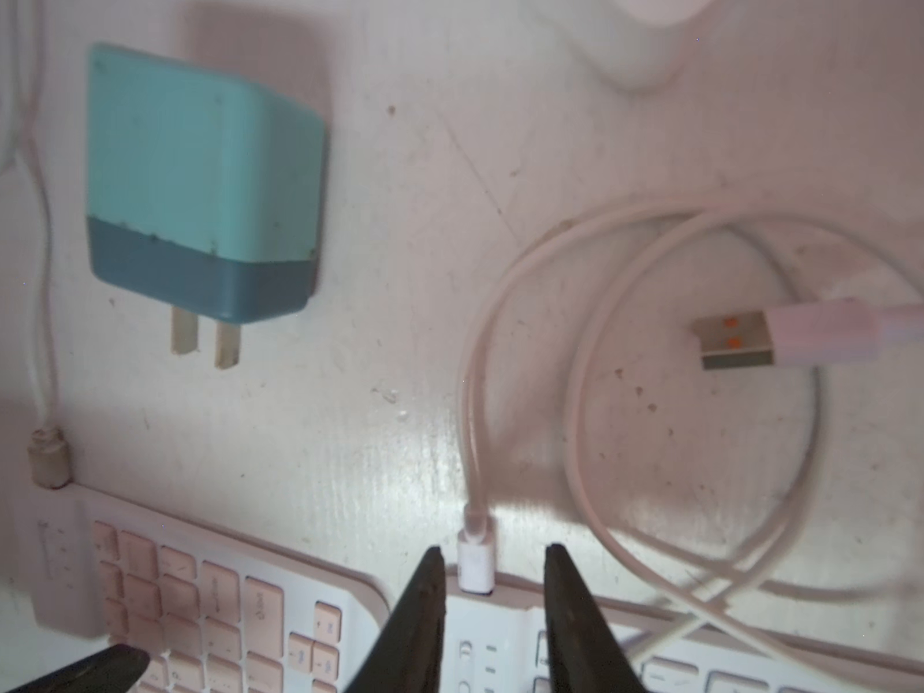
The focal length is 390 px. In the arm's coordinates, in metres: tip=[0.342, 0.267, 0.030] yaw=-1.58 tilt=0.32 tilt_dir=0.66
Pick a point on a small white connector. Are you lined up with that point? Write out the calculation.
Small white connector: pixel (475, 564)
Spot straight below the gripper: (513, 523)
Gap right in the picture ≈ -0.010 m
Gap up in the picture ≈ -0.011 m
Picture right, in the arm's axes = (cos(yaw), sin(yaw)) = (cos(-1.58), sin(-1.58)) = (-0.009, -1.000)
Picture up, in the arm's axes = (-sin(yaw), cos(yaw)) = (1.000, -0.009)
Move = gap right · picture right + gap up · picture up = -0.010 · (-0.009, -1.000) + (-0.011) · (1.000, -0.009) = (-0.011, 0.010) m
New position = tip + move = (0.342, 0.267) + (-0.011, 0.010) = (0.331, 0.277) m
Distance to move = √((-0.011)² + 0.010²) = 0.015 m
Lined up (within 0.02 m)? 0.015 < 0.02, so yes
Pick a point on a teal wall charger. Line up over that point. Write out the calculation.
Teal wall charger: pixel (204, 180)
Spot straight below the gripper: (513, 523)
Gap right in the picture ≈ -0.059 m
Gap up in the picture ≈ 0.083 m
Picture right, in the arm's axes = (cos(yaw), sin(yaw)) = (cos(-1.58), sin(-1.58)) = (-0.009, -1.000)
Picture up, in the arm's axes = (-sin(yaw), cos(yaw)) = (1.000, -0.009)
Move = gap right · picture right + gap up · picture up = -0.059 · (-0.009, -1.000) + 0.083 · (1.000, -0.009) = (0.084, 0.058) m
New position = tip + move = (0.342, 0.267) + (0.084, 0.058) = (0.426, 0.325) m
Distance to move = √(0.084² + 0.058²) = 0.102 m
Lined up already (within 0.02 m)? 0.102 ≥ 0.02, so no
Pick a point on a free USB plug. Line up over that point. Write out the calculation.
Free USB plug: pixel (738, 339)
Spot straight below the gripper: (513, 523)
Gap right in the picture ≈ 0.051 m
Gap up in the picture ≈ 0.053 m
Picture right, in the arm's axes = (cos(yaw), sin(yaw)) = (cos(-1.58), sin(-1.58)) = (-0.009, -1.000)
Picture up, in the arm's axes = (-sin(yaw), cos(yaw)) = (1.000, -0.009)
Move = gap right · picture right + gap up · picture up = 0.051 · (-0.009, -1.000) + 0.053 · (1.000, -0.009) = (0.053, -0.051) m
New position = tip + move = (0.342, 0.267) + (0.053, -0.051) = (0.395, 0.216) m
Distance to move = √(0.053² + (-0.051)²) = 0.074 m
Lined up already (within 0.02 m)? 0.074 ≥ 0.02, so no
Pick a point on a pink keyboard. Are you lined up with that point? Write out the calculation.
Pink keyboard: pixel (204, 604)
Spot straight below the gripper: (513, 523)
Gap right in the picture ≈ -0.111 m
Gap up in the picture ≈ -0.045 m
Picture right, in the arm's axes = (cos(yaw), sin(yaw)) = (cos(-1.58), sin(-1.58)) = (-0.009, -1.000)
Picture up, in the arm's axes = (-sin(yaw), cos(yaw)) = (1.000, -0.009)
Move = gap right · picture right + gap up · picture up = -0.111 · (-0.009, -1.000) + (-0.045) · (1.000, -0.009) = (-0.044, 0.111) m
New position = tip + move = (0.342, 0.267) + (-0.044, 0.111) = (0.298, 0.378) m
Distance to move = √((-0.044)² + 0.111²) = 0.119 m
Lined up (within 0.02 m)? 0.119 ≥ 0.02, so no
